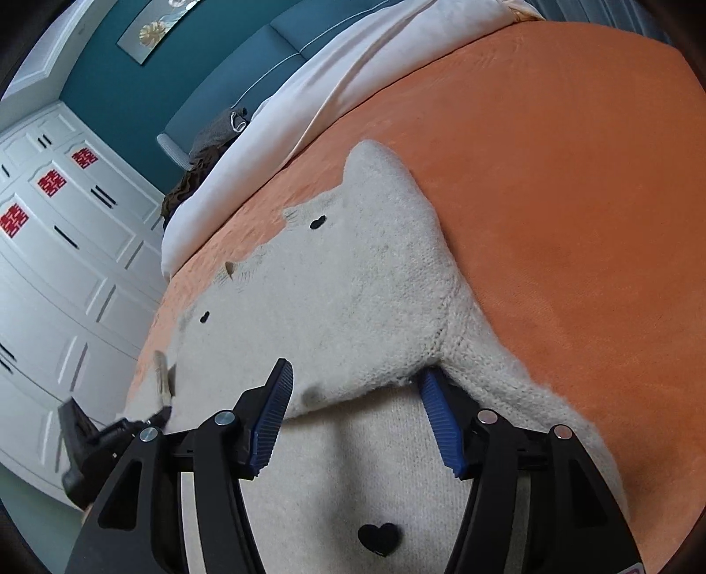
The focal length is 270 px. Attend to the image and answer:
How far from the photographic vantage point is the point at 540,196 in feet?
0.435

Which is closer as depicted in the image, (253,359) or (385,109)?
(253,359)

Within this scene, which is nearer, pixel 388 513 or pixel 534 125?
pixel 388 513

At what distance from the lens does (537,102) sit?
179mm

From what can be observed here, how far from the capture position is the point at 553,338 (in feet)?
0.307

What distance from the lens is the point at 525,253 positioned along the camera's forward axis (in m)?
0.123

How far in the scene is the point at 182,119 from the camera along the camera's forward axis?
3.772 feet

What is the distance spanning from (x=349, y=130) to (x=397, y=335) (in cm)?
49.2

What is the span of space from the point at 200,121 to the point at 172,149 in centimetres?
26.2

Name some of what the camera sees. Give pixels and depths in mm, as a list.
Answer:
- sweater (336, 292): 187 mm

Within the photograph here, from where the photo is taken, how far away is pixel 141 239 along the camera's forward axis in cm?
135.3

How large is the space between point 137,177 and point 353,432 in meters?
2.309

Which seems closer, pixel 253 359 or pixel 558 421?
pixel 558 421

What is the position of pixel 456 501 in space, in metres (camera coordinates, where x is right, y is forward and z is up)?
(0.037, 0.075, -0.075)

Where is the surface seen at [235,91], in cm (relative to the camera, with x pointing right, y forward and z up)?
(-64.6, 108.1, 112.9)

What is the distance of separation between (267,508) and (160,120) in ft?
6.648

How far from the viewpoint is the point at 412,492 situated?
87 millimetres

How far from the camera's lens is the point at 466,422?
0.072 metres
